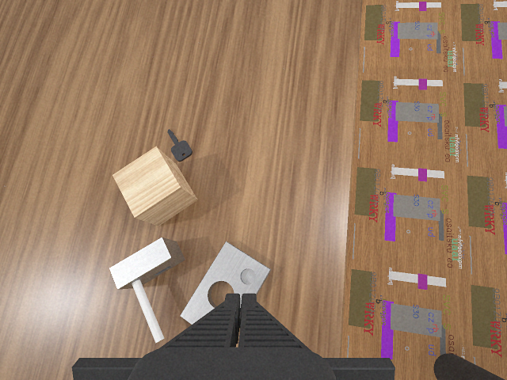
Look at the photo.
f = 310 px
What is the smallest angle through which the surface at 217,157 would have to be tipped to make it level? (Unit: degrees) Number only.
0
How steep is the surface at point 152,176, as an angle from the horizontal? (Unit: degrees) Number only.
0
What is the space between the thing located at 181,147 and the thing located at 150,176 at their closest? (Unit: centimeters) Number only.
0.4
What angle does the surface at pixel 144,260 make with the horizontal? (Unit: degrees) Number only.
0
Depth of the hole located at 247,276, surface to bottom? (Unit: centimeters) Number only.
0.6
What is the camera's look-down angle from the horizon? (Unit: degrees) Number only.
72
